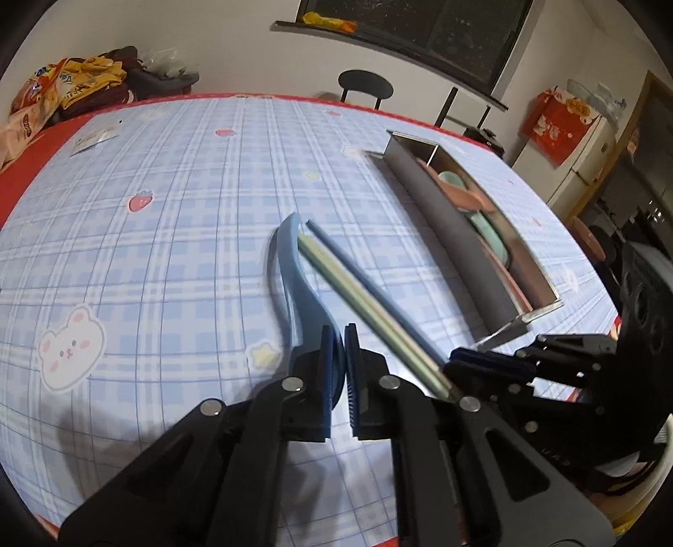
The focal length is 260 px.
[request] how far between the surface at [244, 321] and the surface at [209, 282]
[reply] Approximately 0.036 m.
[request] distance camera the surface at [350, 260]
[reply] Approximately 0.191 m.
[request] what depth is the surface at [542, 325] at
[reply] Approximately 0.212 m.
[request] How far away does the surface at [445, 433] sit from the point where this was shot?
[reply] Approximately 0.061 m.
[request] Guess how far the surface at [467, 381] is from the lens.
[reply] Approximately 0.134 m.
[request] distance camera the surface at [294, 437]
[reply] Approximately 0.065 m.
